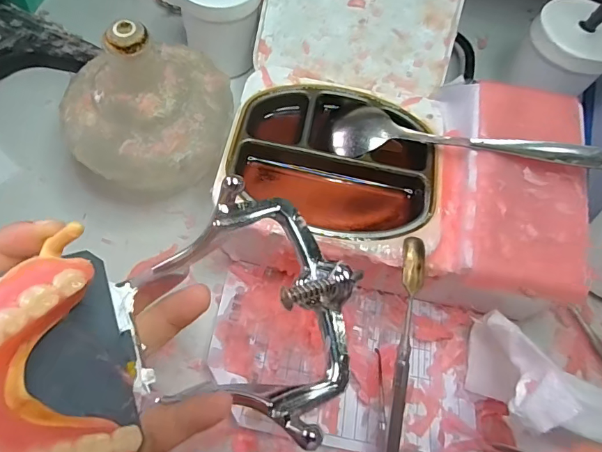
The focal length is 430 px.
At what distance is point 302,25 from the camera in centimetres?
27.6

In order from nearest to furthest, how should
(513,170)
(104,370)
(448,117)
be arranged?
1. (104,370)
2. (513,170)
3. (448,117)

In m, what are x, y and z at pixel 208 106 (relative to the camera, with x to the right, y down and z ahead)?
(-0.051, -0.066, 0.229)

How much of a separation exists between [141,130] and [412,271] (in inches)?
5.98

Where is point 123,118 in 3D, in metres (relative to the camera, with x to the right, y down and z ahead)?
(-0.092, -0.056, 0.214)

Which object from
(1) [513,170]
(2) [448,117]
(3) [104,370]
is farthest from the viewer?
(2) [448,117]

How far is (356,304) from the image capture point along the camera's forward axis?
0.254 m

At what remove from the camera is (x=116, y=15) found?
1.084 feet

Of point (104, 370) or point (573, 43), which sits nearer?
point (104, 370)

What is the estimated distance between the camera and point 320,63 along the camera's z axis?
0.924 feet

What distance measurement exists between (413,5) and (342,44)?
5.0 centimetres

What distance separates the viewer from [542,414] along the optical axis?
0.565 feet

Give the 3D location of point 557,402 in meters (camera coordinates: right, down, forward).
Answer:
(0.094, 0.064, 0.169)

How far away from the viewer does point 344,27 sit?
0.909 ft

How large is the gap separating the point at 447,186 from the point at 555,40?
124 millimetres

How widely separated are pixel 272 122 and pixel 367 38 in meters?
0.091

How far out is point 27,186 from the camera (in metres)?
0.263

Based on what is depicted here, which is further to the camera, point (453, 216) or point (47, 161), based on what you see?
point (47, 161)

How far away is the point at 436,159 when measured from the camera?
24.0 cm

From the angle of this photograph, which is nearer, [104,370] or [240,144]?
[104,370]

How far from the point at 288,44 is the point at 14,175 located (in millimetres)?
196

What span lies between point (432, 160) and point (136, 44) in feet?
0.530

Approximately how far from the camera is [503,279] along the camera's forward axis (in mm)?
215
